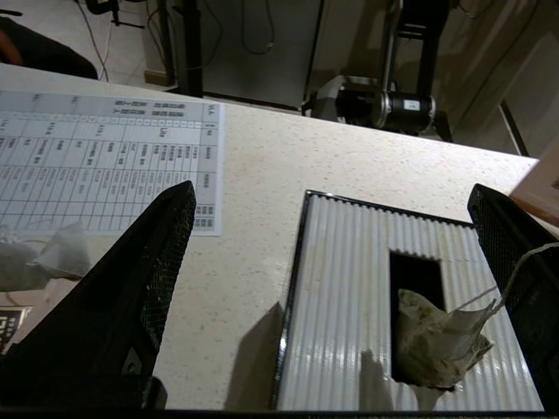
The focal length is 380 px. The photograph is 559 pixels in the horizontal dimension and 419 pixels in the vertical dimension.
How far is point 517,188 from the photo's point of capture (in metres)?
0.42

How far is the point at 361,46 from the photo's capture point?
1.72 meters

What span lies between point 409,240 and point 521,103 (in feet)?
4.22

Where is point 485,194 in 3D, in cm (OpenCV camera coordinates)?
(6.4, -0.5, 11.4)

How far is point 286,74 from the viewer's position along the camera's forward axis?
71.67 inches

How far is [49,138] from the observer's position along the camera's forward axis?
437 millimetres

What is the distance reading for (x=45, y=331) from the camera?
0.07 metres

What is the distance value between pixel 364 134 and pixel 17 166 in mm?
398

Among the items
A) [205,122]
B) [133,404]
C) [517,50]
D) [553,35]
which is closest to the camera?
[133,404]

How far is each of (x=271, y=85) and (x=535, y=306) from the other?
6.143 feet

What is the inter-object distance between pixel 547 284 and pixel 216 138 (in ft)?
1.38

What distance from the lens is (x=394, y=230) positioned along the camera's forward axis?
216 millimetres

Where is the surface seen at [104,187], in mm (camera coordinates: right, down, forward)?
(-180, -22, 404)

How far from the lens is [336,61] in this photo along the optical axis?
70.40 inches

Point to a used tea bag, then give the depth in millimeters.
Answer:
(435,343), 157 millimeters

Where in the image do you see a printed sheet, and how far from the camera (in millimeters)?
(74, 157), 423 millimeters

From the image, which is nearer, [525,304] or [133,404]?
[133,404]

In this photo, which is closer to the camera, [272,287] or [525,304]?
[525,304]

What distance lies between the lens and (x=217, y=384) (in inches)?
11.62
